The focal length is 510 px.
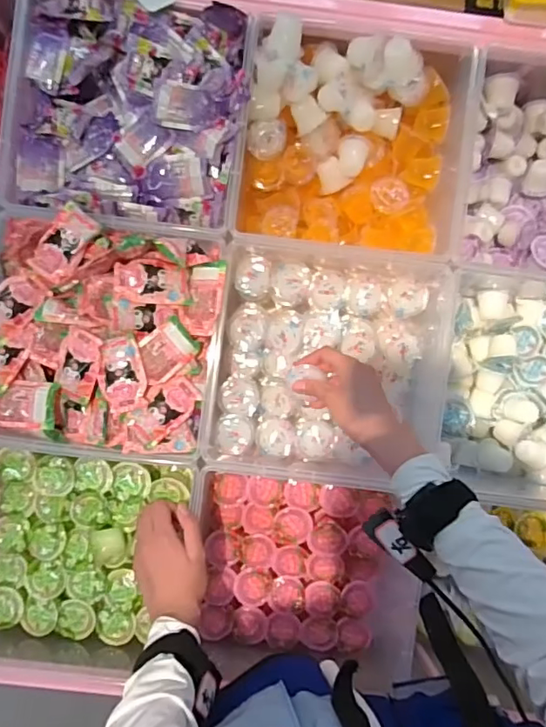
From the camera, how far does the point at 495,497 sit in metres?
0.687

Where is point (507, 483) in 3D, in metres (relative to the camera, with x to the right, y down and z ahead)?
(0.311, 0.161, 0.694)

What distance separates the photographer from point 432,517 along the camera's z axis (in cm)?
46.4

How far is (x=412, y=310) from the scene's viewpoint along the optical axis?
0.611 meters

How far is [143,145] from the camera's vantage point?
563 mm

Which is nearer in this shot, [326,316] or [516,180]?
[326,316]

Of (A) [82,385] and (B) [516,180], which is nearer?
(A) [82,385]

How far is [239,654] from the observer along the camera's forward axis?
2.111 ft

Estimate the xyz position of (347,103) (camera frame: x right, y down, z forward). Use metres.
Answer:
(0.084, -0.296, 0.588)

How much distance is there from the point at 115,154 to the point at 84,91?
78 mm

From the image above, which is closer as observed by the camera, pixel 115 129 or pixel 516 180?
pixel 115 129

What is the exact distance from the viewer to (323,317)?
0.595 meters

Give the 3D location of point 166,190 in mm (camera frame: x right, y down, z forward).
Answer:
(-118, -192, 566)

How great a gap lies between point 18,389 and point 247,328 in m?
0.259

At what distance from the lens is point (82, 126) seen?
0.556m

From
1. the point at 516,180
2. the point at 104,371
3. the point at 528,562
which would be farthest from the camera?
the point at 516,180

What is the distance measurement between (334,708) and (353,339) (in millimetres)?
363

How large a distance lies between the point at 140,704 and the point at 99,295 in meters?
0.374

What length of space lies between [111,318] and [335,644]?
19.25 inches

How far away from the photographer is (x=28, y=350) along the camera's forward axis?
54.4 cm

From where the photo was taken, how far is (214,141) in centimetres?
55.3

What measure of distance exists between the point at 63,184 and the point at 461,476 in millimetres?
612

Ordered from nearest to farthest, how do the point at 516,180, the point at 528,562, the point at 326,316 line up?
the point at 528,562 < the point at 326,316 < the point at 516,180
